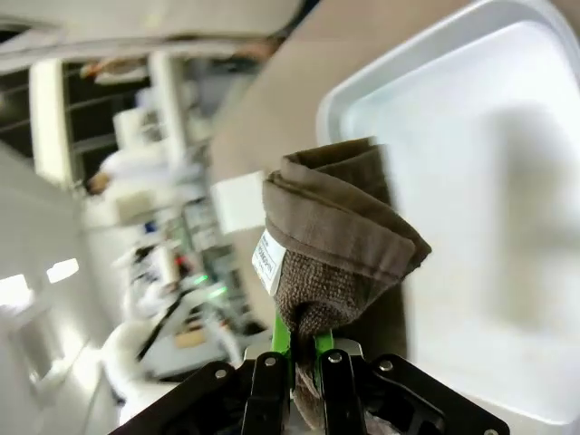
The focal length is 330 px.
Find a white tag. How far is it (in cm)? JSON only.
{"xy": [268, 254], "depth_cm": 12.3}
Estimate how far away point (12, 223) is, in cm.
247.0
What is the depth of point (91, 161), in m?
4.962
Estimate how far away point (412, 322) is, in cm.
34.9
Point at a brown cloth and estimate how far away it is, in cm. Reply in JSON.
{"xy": [351, 246], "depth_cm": 11.1}
